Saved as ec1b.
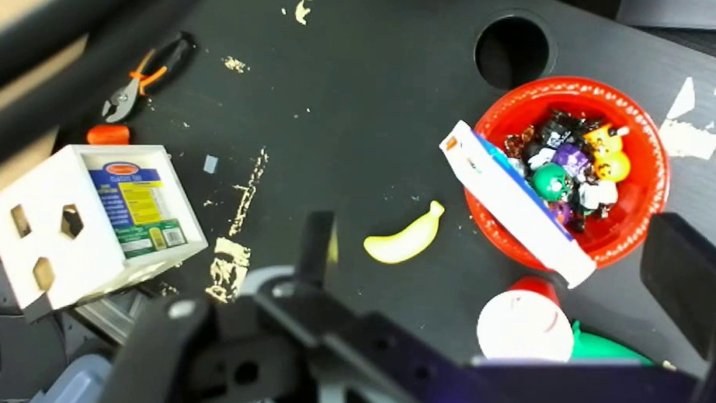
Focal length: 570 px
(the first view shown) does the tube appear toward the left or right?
right
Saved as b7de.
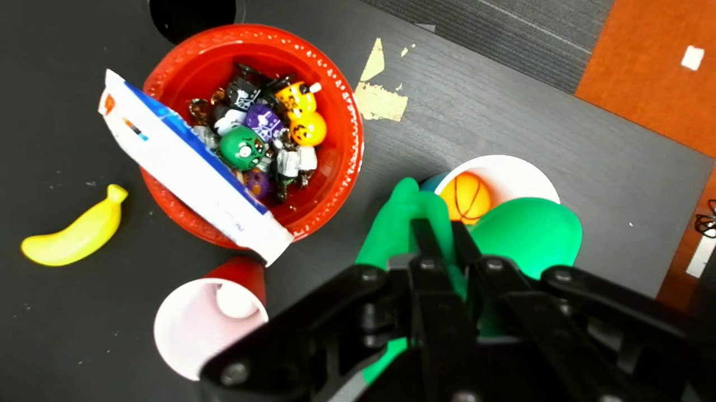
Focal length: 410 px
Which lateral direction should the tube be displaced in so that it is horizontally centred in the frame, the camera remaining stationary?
right
